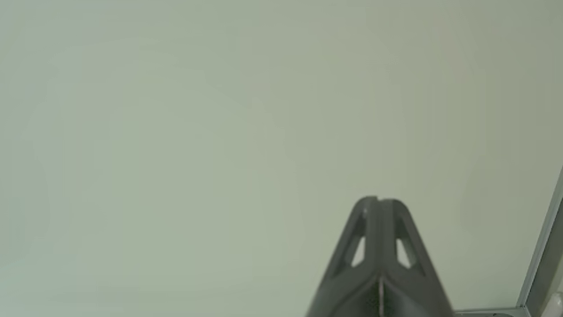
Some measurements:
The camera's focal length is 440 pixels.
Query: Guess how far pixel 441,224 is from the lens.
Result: Its depth is about 0.772 meters.
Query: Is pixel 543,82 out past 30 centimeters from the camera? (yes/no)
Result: Yes.
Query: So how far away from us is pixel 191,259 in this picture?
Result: I'd say 0.842 meters.
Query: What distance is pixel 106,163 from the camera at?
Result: Looks like 0.744 meters.
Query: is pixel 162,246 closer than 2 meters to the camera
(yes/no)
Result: Yes.
